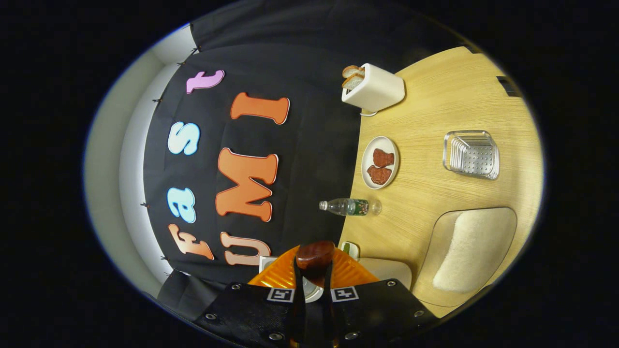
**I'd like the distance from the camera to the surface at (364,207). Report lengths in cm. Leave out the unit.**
46.9

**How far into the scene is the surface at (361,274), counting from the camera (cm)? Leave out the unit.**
8.1

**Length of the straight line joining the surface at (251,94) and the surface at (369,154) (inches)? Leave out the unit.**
26.3

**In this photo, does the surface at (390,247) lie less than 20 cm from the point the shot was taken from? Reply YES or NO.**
NO

